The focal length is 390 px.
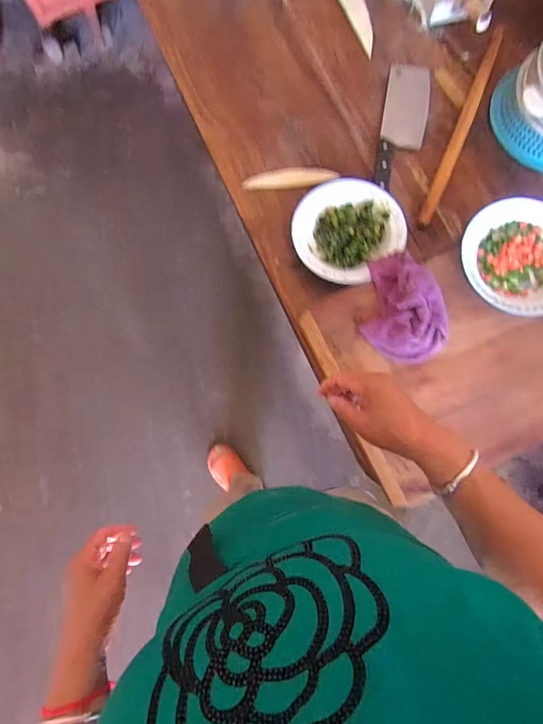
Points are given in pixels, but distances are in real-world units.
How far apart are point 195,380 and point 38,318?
0.624 m

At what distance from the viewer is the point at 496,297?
610 millimetres

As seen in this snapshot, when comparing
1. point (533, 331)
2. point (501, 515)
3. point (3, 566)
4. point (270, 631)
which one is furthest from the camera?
point (3, 566)

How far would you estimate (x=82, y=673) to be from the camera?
362 mm

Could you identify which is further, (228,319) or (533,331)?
(228,319)

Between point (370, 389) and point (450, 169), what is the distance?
507mm

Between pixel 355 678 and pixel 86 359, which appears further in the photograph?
pixel 86 359

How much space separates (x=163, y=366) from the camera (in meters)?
1.361

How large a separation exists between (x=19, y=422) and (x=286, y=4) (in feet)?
4.642

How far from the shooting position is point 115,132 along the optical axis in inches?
57.50

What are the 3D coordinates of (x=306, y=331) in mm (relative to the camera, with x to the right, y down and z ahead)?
(59, -50, 637)

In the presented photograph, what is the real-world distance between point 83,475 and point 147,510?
0.258 m

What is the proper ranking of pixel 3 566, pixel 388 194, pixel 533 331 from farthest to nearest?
pixel 3 566, pixel 388 194, pixel 533 331

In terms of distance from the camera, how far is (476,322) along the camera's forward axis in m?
0.613

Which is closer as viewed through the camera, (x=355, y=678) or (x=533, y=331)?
(x=355, y=678)

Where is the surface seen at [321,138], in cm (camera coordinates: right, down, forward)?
(9.4, -42.3, 73.0)

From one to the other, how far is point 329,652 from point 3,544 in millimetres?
1507

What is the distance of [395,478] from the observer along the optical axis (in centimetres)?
59.1

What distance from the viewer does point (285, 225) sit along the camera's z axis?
69.3 cm

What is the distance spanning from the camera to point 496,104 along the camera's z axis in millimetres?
712

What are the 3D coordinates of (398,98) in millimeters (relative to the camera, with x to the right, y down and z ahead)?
(242, -503, 735)

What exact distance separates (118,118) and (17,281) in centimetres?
72.4

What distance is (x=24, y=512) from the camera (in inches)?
51.45
